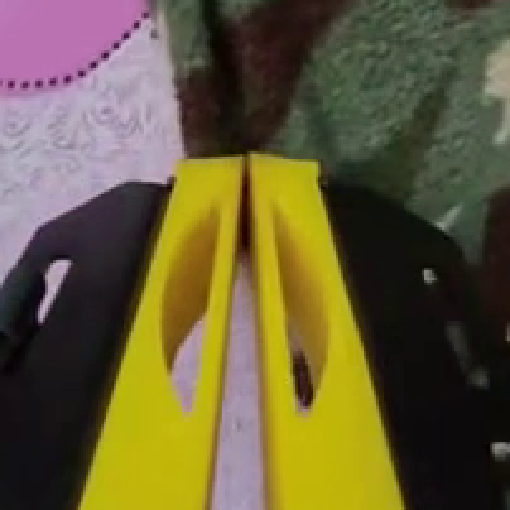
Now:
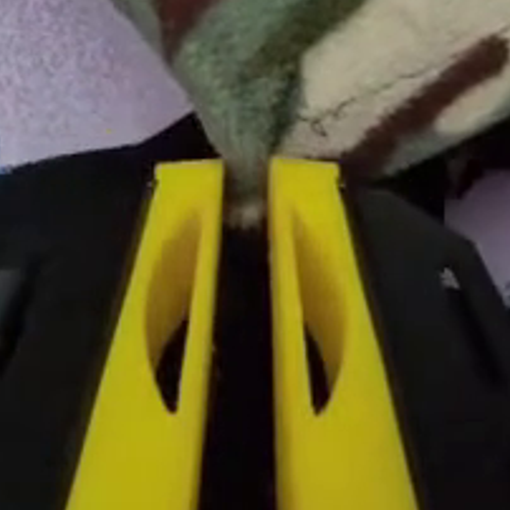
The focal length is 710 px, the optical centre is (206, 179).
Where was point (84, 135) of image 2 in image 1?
out of view
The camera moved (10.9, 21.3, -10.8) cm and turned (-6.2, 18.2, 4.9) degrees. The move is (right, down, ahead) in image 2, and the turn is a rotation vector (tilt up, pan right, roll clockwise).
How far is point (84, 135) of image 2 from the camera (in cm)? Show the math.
Same point in image 1: out of view, so can't triangulate
Depth by eye ≈ 37.5 cm
